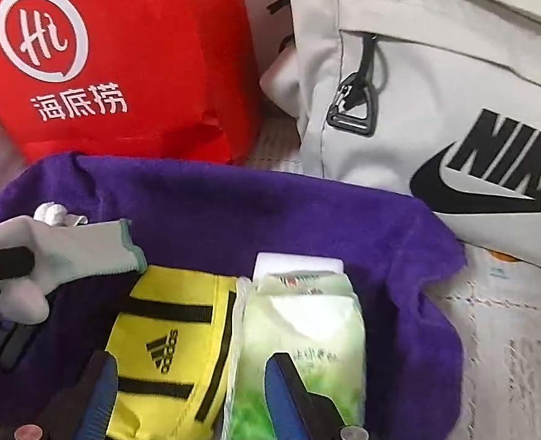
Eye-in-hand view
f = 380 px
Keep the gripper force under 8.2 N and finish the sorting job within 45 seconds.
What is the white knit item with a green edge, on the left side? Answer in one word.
Glove
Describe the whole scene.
A purple cloth holds a yellow and black Adidas item, a pale green packet and a white knit item with a green edge. Behind it are a red bag with white lettering and a light grey Nike bag. The dark tips of a gripper reach in from the bottom.
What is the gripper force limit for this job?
Under 8.2 N
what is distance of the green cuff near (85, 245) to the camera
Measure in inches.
8.5
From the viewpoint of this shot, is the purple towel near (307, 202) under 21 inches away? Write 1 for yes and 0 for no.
1
